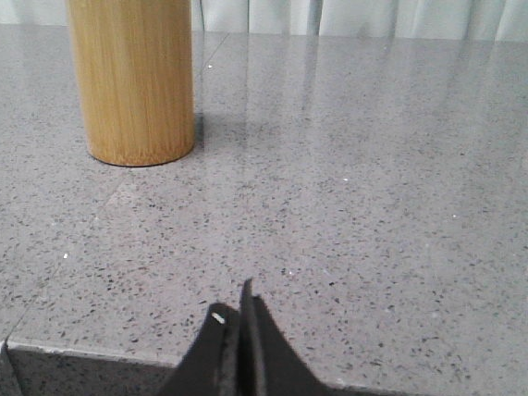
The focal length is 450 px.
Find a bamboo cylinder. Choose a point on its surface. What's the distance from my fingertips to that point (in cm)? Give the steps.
Where the fingertips would meet: pixel (240, 336), depth ≈ 11.7 cm
Bamboo cylinder: pixel (130, 43), depth ≈ 27.9 cm
Forward = object depth - fingertip depth = 27.9 - 11.7 = 16.2 cm
Right of the fingertips ≈ -6.3 cm
Down from the fingertips ≈ -13.4 cm
Total distance = sqrt(forward^2 + right^2 + down^2) = sqrt(16.2^2 + (-6.3)^2 + (-13.4)^2) = 21.9 cm
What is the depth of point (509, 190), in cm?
29.6
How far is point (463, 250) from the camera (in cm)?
24.1
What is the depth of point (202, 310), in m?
0.203
